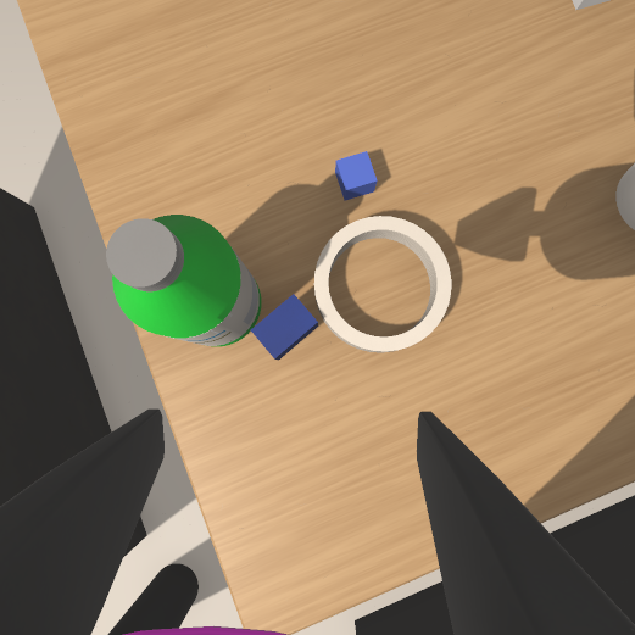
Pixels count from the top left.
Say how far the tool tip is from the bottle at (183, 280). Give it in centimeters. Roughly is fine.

13

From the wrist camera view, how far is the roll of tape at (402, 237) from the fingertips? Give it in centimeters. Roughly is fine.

26

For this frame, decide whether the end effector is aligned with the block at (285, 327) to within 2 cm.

No.

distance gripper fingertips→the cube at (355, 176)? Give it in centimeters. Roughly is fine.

27

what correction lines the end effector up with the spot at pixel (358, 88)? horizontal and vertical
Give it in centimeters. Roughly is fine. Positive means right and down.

[3, -12]

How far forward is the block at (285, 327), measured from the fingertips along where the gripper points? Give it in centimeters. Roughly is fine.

21

